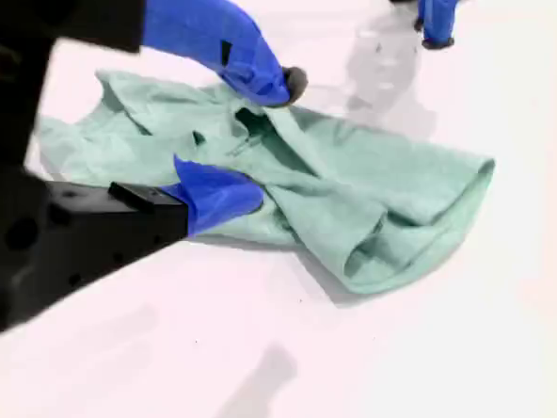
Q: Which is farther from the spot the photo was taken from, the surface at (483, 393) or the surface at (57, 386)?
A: The surface at (57, 386) is deeper.
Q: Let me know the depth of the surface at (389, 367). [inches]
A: Depth: 6.2 inches.
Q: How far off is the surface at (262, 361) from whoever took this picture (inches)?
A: I'd estimate 6.7 inches.
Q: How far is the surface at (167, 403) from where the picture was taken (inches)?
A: It's 6.6 inches away.
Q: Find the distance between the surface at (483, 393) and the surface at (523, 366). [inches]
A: Around 0.8 inches.
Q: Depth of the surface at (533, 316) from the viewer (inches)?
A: Its depth is about 6.3 inches.
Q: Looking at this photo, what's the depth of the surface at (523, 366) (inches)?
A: About 5.9 inches from the camera.
